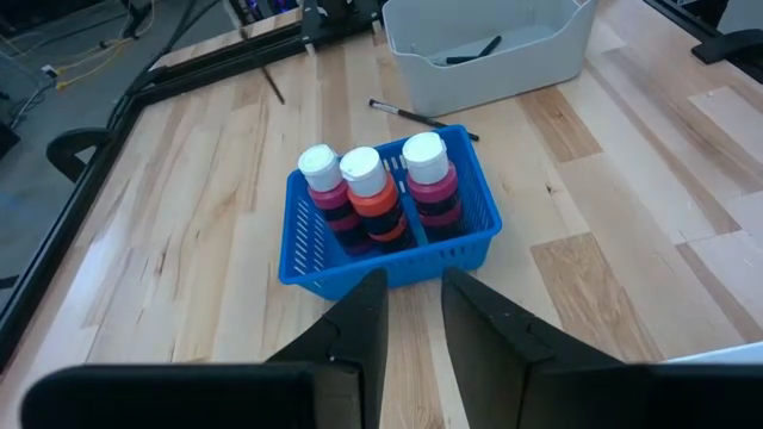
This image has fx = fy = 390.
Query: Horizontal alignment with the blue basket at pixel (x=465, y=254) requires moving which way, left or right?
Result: right
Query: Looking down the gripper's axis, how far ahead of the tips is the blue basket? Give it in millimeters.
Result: 144mm
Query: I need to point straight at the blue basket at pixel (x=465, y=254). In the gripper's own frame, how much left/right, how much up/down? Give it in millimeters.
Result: 45mm to the right and 58mm down
